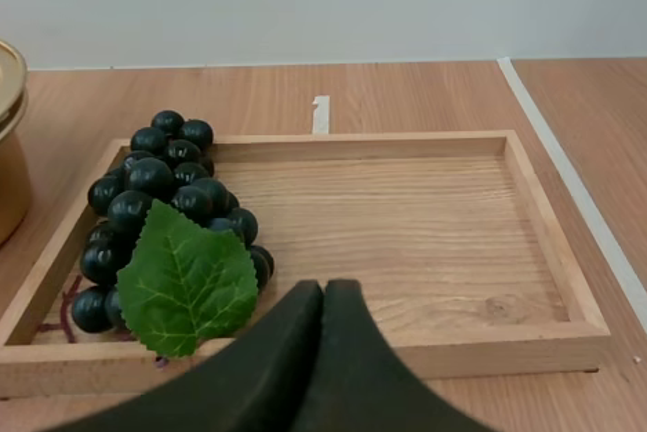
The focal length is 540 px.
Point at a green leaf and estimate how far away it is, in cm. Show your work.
Position in the image: (188, 283)
Opposite edges: (156, 354), (215, 232)
Apparent size = sqrt((215 - 156)^2 + (354 - 232)^2) = 136 px
True size: about 5.1 cm
Distance = focal length * true size / apparent size = 540 * 5.1 / 136 = 20.2 cm
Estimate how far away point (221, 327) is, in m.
0.223
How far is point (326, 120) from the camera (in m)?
0.408
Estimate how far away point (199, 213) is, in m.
0.245
